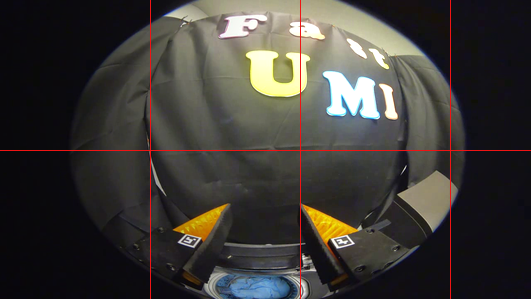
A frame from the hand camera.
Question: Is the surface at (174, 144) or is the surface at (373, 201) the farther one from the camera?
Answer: surface at (373, 201)

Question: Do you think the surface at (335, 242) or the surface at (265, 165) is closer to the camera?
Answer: surface at (335, 242)

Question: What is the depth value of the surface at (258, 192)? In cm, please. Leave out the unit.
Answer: 67.5

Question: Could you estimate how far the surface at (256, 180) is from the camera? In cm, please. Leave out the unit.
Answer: 65.7

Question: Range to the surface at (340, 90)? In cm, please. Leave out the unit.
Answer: 57.6

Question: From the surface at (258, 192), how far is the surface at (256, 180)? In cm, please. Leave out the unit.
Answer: 8.0

